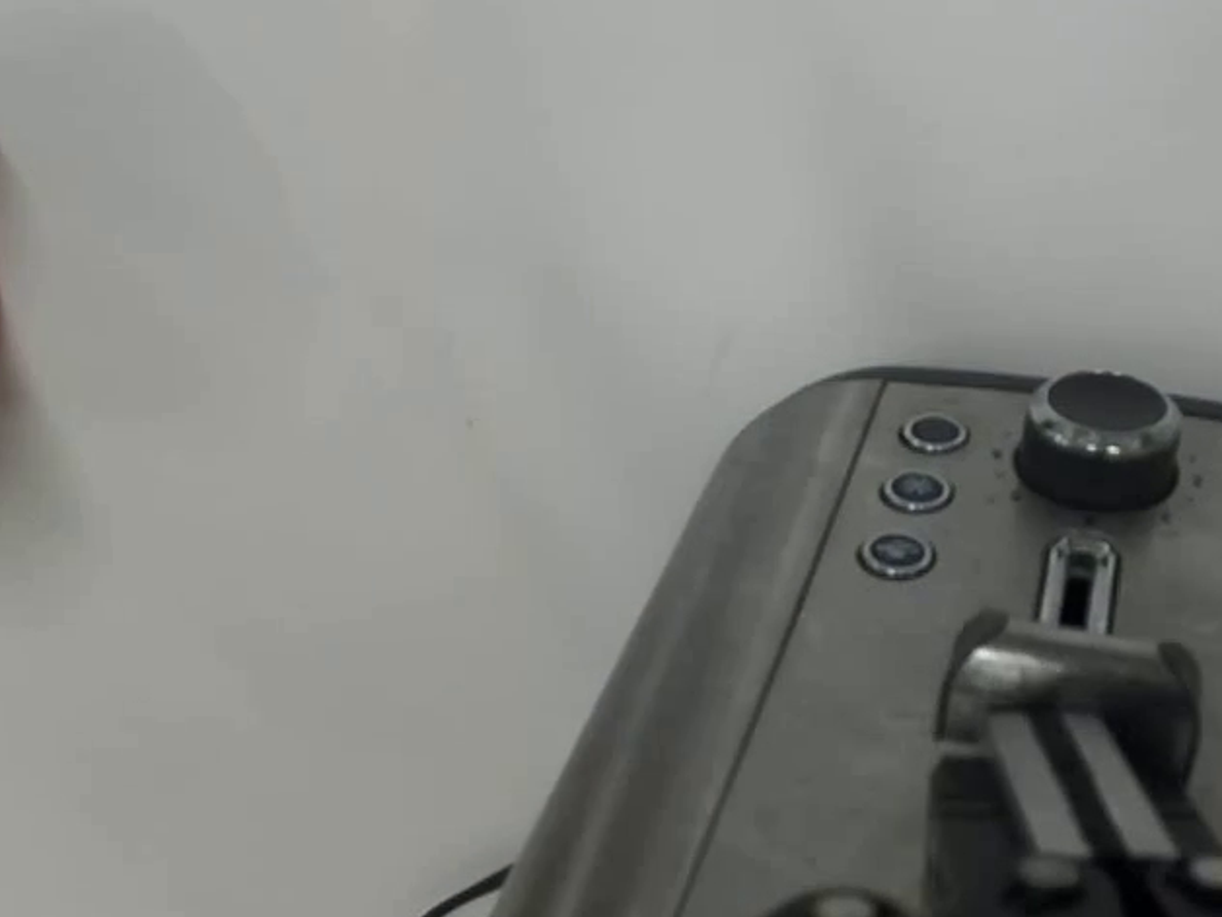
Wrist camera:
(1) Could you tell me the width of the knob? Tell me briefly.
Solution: I'd put it at 1.0in.
